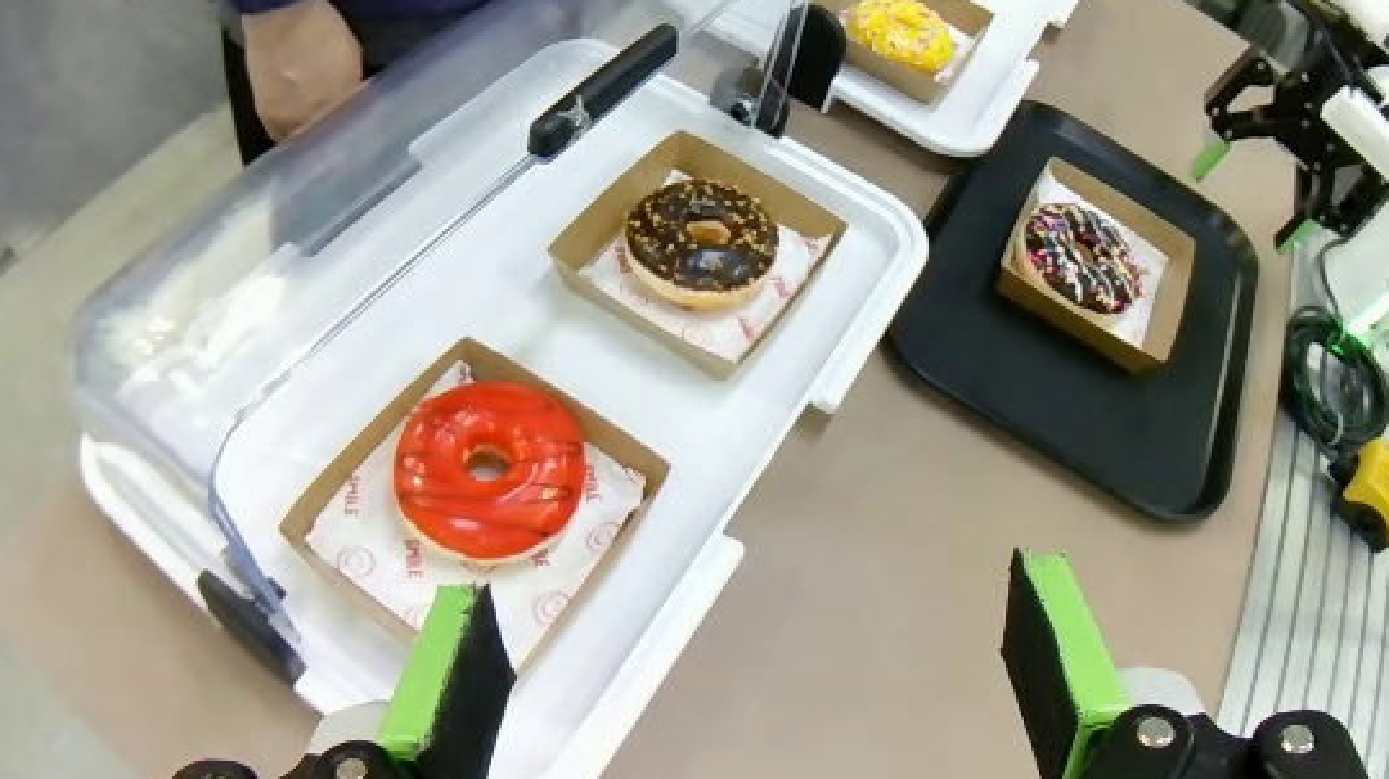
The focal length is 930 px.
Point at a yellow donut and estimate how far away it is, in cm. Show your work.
Location: (893, 26)
Opposite edges: (854, 5), (953, 55)
Size in pixels = sqrt((953 - 854)**2 + (55 - 5)**2) = 111 px
Physical size ~ 9.3 cm
Distance from the camera = focal length * physical size / size in pixels = 930 * 9.3 / 111 = 77.9 cm
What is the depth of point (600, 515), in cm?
45.6
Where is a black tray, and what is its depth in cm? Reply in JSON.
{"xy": [1151, 438], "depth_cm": 56.9}
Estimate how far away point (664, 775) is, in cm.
39.0
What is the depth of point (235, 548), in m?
0.297
